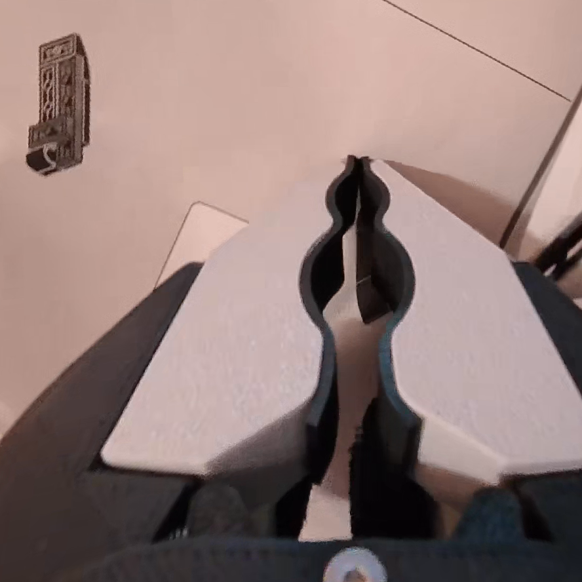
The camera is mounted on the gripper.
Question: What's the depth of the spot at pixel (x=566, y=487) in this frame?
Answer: 6.1 cm

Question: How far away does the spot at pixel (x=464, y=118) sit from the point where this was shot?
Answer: 13.9 cm

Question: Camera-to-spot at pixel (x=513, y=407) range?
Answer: 6.9 cm

